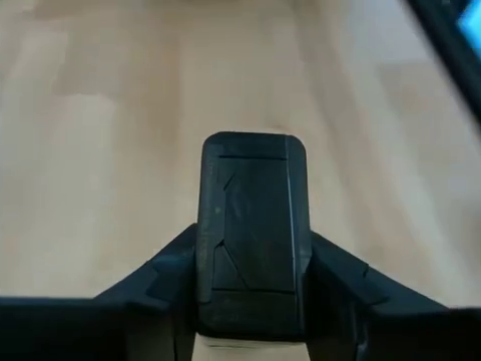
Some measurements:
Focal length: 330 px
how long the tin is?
about 5.6 centimetres
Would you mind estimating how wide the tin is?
about 2.9 centimetres
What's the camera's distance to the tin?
about 8.3 centimetres
